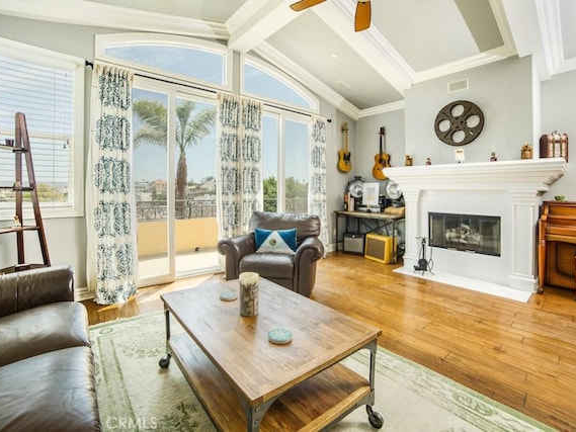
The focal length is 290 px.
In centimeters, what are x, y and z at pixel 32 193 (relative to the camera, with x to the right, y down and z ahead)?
(-230, -20, 255)

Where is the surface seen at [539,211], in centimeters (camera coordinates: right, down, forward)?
(306, -5, 351)

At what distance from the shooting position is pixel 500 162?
3.32 metres

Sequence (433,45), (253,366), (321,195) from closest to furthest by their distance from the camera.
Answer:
(253,366) < (433,45) < (321,195)

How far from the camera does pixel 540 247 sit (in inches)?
128

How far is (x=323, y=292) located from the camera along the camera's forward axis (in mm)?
3367

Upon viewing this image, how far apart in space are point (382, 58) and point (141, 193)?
3559 mm

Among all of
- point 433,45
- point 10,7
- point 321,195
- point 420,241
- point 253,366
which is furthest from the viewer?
point 321,195

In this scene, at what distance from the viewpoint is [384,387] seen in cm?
173

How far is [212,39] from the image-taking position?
12.8 feet

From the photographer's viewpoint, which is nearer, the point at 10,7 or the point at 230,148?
the point at 10,7

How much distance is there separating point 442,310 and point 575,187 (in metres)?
2.51

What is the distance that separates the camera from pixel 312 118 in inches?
197

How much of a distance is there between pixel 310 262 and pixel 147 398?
1829mm

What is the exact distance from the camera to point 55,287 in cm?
183

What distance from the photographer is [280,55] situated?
4460mm

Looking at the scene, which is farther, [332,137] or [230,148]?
[332,137]

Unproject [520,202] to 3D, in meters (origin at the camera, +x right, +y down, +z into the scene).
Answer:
(2.72, -0.15, 3.36)

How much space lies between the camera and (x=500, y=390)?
1.74 meters

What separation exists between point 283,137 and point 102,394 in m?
4.03

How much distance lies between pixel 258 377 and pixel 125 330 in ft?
5.96

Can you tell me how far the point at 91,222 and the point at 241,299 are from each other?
7.54ft

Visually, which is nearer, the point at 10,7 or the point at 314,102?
the point at 10,7
